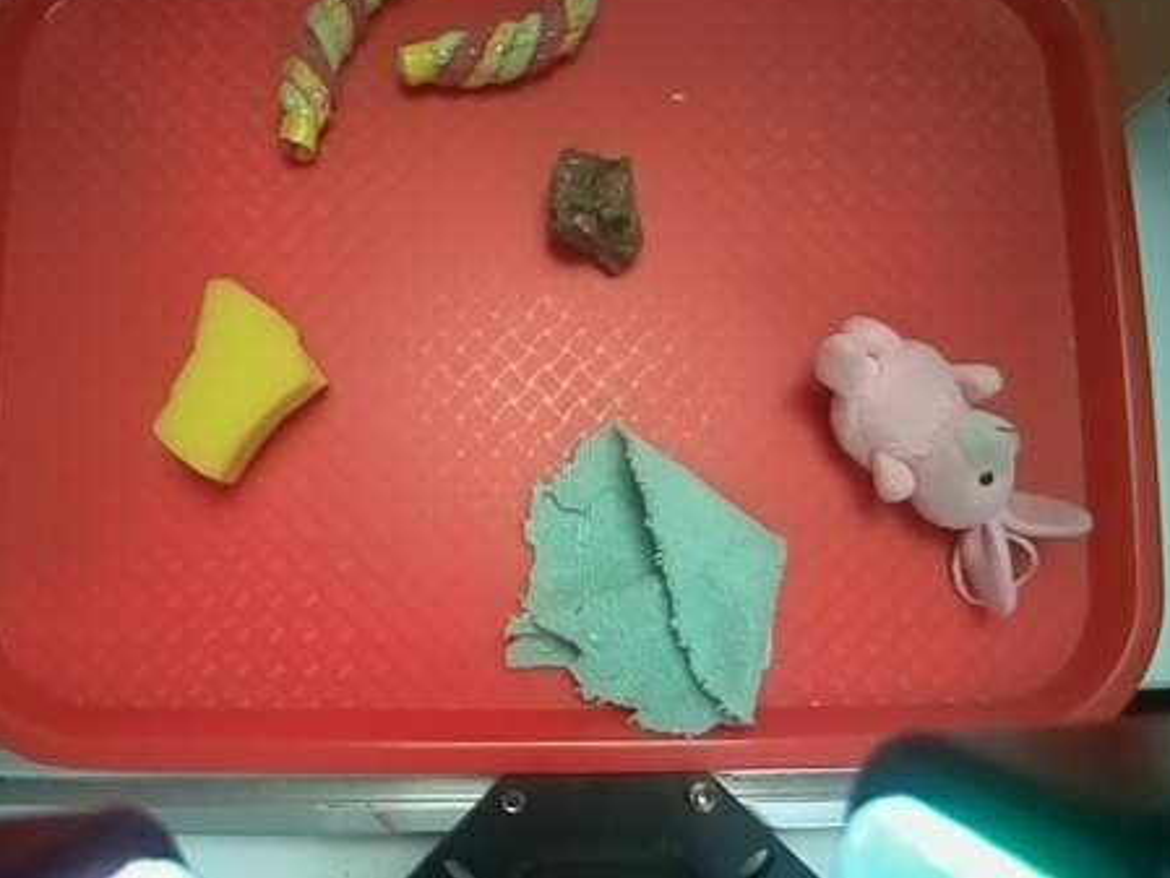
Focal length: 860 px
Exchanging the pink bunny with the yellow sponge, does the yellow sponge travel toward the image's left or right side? Right
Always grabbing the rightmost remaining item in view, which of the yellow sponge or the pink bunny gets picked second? The yellow sponge
